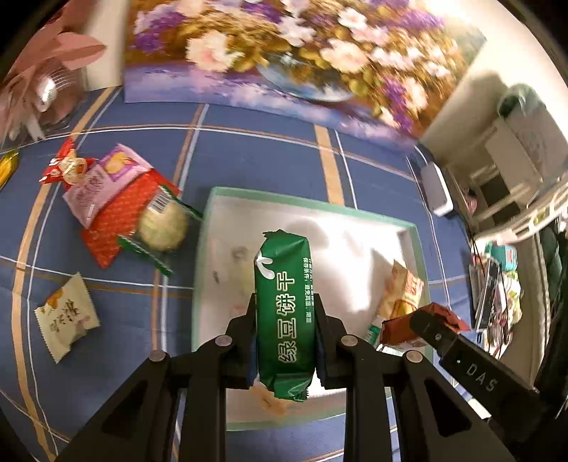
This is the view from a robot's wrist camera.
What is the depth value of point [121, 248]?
18.2 cm
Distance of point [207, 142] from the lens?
26.3 cm
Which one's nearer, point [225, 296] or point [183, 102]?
point [225, 296]
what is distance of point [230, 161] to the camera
26.2 cm
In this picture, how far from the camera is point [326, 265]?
24.8 cm
